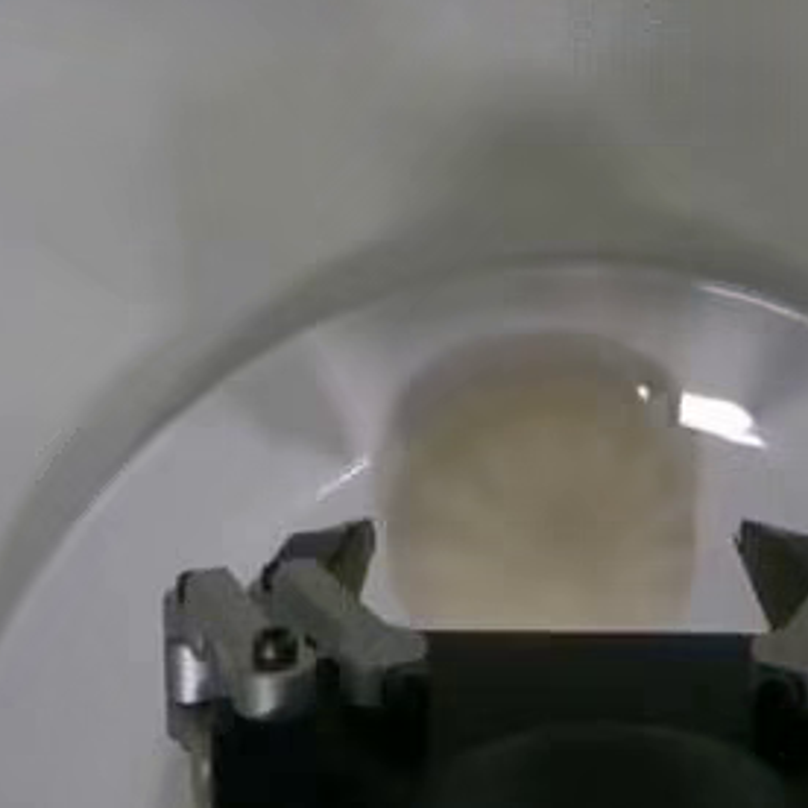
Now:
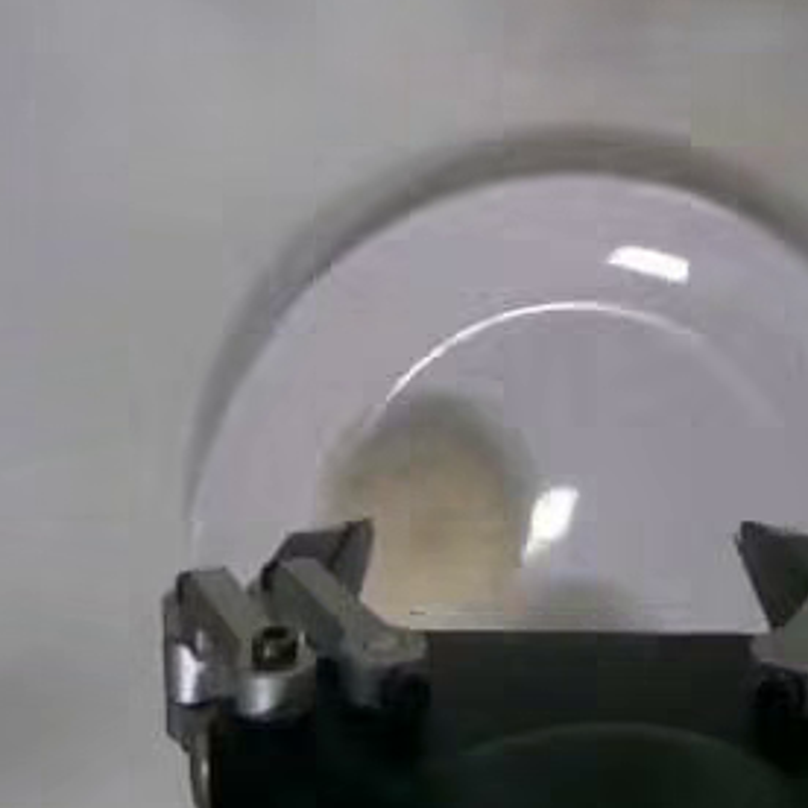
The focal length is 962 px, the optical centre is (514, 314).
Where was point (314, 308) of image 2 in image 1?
[87, 561]
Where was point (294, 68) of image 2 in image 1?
[36, 187]
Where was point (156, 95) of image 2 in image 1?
out of view
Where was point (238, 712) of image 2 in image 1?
on the gripper
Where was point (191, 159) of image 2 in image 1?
out of view
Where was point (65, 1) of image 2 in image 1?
out of view
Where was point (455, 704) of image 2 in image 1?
on the gripper
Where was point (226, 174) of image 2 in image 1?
out of view
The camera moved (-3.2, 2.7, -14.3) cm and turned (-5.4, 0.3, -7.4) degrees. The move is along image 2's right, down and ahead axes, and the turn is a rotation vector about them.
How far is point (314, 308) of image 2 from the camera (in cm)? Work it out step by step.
Match in image 1: (87, 561)
Lens distortion: small
With the camera's turn undone = (87, 561) rotated by (5.4, -0.3, 7.4) degrees = (66, 411)
Shift in x = 66 - 314 = -248 px
Pixels from centre = 66 - 514 = -448 px
Depth = (focal length * move right - pixels from centre * move ahead) / shift = (962 * (-3.2) - (-448) * (-14.3)) / (-248) = (-3078.4 - 6406.4) / (-248) = -9484.8 / (-248) = 38.2 cm
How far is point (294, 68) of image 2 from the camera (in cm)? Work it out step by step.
Match in image 1: (36, 187)
Lens distortion: small
With the camera's turn undone = (36, 187) rotated by (5.4, -0.3, 7.4) degrees = (47, 30)
Shift in x = 47 - 294 = -247 px
Pixels from centre = 47 - 514 = -467 px
Depth = (focal length * move right - pixels from centre * move ahead) / shift = (962 * (-3.2) - (-467) * (-14.3)) / (-247) = (-3078.4 - 6678.1) / (-247) = -9756.5 / (-247) = 39.5 cm
